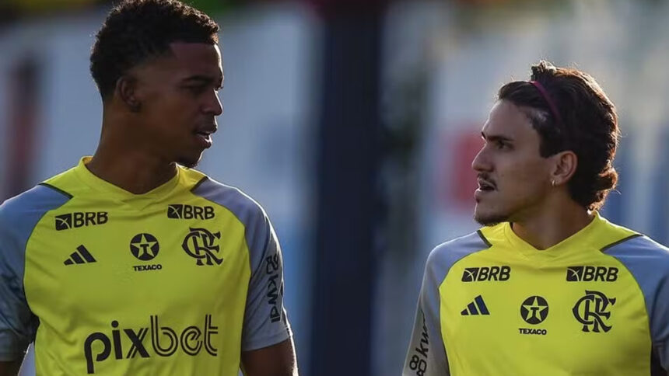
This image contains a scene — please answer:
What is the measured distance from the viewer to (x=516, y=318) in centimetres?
1010

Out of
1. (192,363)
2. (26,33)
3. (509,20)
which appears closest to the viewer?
(192,363)

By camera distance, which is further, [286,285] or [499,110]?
[286,285]

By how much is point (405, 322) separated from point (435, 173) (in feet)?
3.97

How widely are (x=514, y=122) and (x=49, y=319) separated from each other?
5.37ft

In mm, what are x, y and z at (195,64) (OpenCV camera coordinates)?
(-436, -387, 10039)

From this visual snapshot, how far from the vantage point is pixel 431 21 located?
23547mm

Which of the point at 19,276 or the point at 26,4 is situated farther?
the point at 26,4

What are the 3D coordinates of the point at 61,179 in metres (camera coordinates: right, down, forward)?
(-0.87, -0.03, 10.23)

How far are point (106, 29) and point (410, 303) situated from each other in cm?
1378

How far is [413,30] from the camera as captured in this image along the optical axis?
23.8 metres

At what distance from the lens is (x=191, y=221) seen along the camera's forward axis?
33.7ft

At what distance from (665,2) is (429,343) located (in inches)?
416

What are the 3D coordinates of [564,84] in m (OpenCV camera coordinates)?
(0.74, -0.34, 10.36)

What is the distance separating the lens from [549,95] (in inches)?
406

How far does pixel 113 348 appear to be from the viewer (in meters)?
9.79

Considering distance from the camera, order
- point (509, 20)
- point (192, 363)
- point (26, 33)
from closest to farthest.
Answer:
point (192, 363) → point (509, 20) → point (26, 33)

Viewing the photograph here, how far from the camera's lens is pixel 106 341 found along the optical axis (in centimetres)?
980

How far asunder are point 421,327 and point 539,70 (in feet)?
3.11

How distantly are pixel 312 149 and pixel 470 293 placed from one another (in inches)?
569

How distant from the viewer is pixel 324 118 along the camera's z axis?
24.6 meters

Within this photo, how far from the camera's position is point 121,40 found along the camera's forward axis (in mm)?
10117

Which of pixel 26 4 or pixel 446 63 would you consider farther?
pixel 26 4
